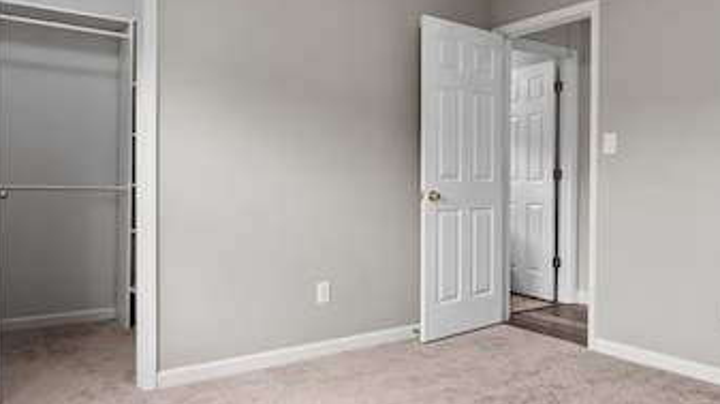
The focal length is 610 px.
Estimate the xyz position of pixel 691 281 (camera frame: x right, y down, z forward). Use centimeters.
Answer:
(175, 41, 308)

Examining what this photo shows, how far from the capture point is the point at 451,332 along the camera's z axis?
12.9 ft

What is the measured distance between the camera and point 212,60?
3170mm

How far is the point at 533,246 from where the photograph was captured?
206 inches

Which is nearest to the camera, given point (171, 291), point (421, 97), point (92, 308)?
point (171, 291)

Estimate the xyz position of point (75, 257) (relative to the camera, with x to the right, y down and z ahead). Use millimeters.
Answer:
(-2039, 396, 4585)

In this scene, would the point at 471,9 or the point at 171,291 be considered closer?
the point at 171,291

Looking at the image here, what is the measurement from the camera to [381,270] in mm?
3823

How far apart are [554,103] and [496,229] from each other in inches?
58.7

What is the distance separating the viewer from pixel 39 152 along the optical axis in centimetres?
446

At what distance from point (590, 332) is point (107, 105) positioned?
374cm

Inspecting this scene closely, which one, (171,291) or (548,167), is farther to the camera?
(548,167)

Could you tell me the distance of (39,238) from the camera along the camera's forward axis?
448cm

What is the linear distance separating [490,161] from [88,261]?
301 cm

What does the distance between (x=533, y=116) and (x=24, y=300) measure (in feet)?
13.7

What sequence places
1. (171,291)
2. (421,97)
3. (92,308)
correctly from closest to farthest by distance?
(171,291) → (421,97) → (92,308)

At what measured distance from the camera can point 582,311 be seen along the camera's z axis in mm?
4667

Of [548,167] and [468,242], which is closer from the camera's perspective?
[468,242]

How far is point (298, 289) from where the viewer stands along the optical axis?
3.49m

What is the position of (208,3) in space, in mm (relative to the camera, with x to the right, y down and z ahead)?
(-766, -1020, 3157)

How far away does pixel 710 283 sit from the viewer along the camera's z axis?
301 cm

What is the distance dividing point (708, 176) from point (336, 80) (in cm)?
210

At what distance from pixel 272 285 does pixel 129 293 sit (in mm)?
1478
